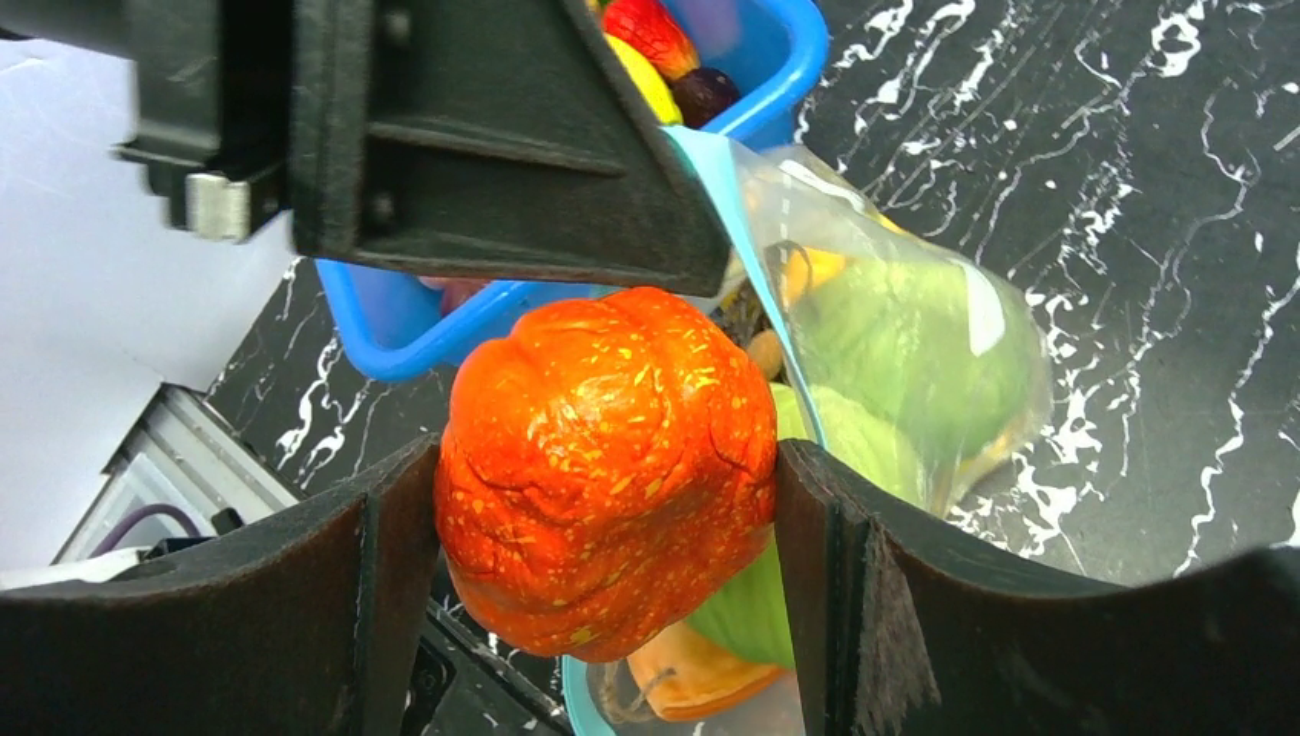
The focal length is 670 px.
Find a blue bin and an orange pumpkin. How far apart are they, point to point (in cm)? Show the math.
Blue bin: at (761, 39), depth ≈ 37.7 cm
Orange pumpkin: at (603, 486), depth ≈ 11.2 cm
Difference across the image ≈ 22.2 cm
Depth difference = 37.7 - 11.2 = 26.5 cm
Total distance = √(difference across the image² + depth difference²) = √(22.2² + 26.5²) = 34.6 cm
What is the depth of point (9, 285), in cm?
47.9
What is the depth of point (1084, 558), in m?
0.33
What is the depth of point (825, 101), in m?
0.46
